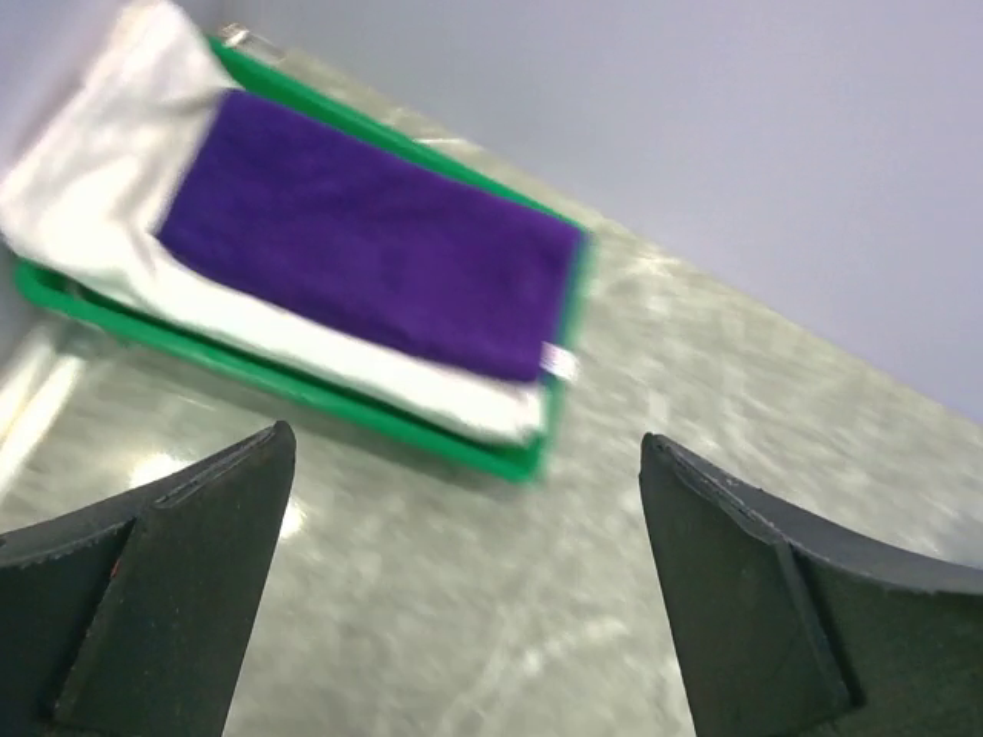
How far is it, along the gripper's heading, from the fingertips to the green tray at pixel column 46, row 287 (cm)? 19.0 cm from the fingertips.
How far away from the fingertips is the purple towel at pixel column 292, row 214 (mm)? About 350 mm straight-line.
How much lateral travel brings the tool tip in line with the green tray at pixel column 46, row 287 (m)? Looks like 0.271 m to the left.
